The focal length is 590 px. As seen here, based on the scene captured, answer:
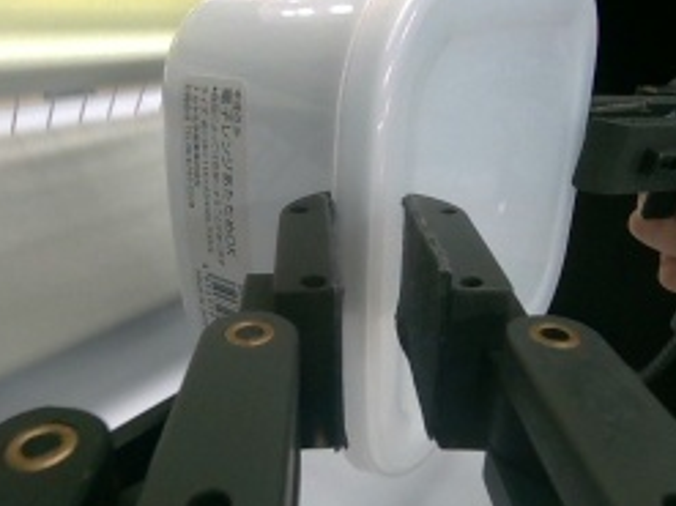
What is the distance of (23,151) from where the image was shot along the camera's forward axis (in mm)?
389

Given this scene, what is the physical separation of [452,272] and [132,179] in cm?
38.3

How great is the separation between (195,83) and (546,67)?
101 millimetres

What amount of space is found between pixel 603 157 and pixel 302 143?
10.7cm

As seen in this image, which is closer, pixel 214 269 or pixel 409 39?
pixel 409 39

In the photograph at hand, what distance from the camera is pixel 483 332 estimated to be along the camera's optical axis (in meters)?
0.083

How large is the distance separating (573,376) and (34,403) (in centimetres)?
30.6

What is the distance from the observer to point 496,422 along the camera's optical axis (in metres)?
0.083

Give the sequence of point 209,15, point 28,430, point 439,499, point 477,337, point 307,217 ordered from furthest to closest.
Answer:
point 439,499, point 209,15, point 307,217, point 477,337, point 28,430

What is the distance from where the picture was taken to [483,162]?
0.169 meters

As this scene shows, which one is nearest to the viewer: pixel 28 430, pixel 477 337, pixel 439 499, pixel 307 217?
pixel 28 430

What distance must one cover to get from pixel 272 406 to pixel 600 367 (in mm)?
39

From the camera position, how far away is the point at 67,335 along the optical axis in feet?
1.061

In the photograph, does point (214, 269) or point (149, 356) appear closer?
point (214, 269)

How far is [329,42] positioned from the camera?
131 millimetres

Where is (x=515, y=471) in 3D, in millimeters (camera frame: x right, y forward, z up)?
(23, 78, -29)

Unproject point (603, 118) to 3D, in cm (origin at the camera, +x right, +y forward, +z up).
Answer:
(8.7, 19.6, 4.4)

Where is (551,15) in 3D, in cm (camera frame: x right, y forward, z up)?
(6.0, 16.7, 6.7)

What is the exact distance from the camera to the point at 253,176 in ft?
0.520

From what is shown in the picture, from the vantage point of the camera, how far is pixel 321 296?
8.3 cm

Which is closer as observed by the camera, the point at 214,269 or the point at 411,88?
the point at 411,88

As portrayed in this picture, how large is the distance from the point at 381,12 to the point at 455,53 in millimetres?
29

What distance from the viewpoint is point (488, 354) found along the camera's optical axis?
0.084 m
